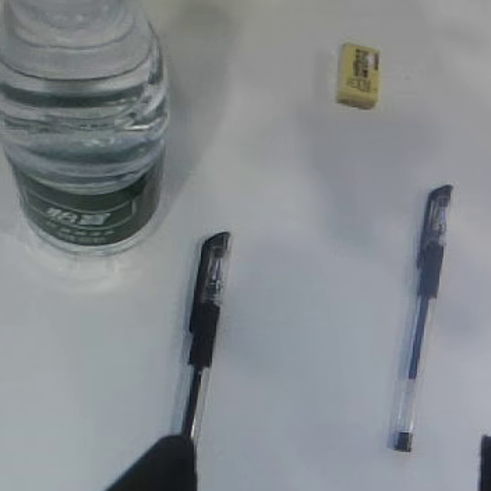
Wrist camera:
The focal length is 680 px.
In a camera coordinate system whose z axis points into the scene, would the bottle seen at (73,70) sit at a higher z than the yellow eraser?
No
After turning this image a quarter turn clockwise, is the yellow eraser above or below the bottle seen at (73,70)?
Below
In image pixels, stepping by dx = x of the bottle seen at (73,70) minus x of the yellow eraser moves you which way, right or left?
Left
In a depth visualization where nearer surfaces are drawn brighter, which would appear brighter, the bottle seen at (73,70) or the yellow eraser?
The bottle
